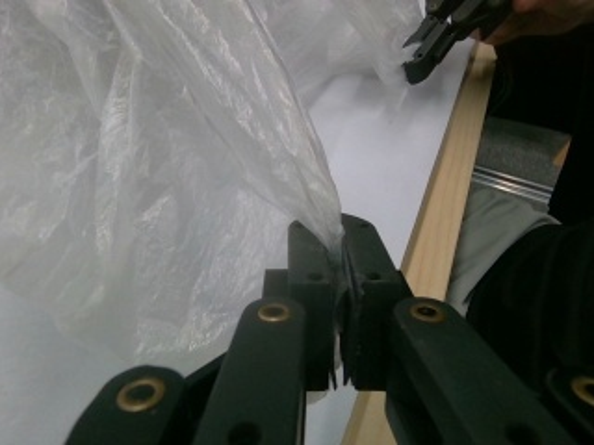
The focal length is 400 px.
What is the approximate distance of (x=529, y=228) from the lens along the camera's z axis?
14.04 inches

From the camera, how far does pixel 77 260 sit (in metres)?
0.162

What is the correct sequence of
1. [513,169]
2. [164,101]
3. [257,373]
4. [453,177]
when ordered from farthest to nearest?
1. [513,169]
2. [453,177]
3. [164,101]
4. [257,373]

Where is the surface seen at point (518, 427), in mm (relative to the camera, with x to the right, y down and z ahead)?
(27, 25, 48)

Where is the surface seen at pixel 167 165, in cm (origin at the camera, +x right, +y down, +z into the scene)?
(-4.9, -2.2, 15.3)

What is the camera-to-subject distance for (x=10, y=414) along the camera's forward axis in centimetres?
14.3

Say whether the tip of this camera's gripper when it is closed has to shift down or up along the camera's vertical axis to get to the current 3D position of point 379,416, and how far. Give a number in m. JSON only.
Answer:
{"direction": "down", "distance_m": 0.071}

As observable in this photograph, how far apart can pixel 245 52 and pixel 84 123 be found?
0.090 meters

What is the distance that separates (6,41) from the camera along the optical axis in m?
0.166

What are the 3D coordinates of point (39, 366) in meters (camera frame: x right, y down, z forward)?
(-0.102, 0.057, 0.156)

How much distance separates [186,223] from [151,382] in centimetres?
10.3

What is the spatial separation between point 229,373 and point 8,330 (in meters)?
0.157

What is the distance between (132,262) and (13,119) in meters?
0.083

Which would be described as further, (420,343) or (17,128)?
(17,128)

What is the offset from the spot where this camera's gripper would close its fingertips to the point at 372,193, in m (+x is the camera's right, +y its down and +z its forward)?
(0.038, -0.025, 0.134)

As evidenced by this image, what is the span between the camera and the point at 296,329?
0.217 ft

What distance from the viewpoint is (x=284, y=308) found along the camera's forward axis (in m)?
0.072

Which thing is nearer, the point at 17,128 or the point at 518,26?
the point at 17,128

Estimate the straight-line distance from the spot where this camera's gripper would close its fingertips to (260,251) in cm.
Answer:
3.4

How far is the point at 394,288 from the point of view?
0.079 metres

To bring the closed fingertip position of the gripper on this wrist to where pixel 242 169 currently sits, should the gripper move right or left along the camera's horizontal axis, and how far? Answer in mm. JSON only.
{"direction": "left", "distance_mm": 26}

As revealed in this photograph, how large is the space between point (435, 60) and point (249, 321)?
26.4cm

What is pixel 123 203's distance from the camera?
0.158m

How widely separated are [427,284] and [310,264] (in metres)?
0.141

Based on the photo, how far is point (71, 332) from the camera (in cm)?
16.2

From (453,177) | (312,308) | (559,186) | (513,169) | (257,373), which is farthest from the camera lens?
(513,169)

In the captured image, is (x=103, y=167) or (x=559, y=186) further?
(x=559, y=186)
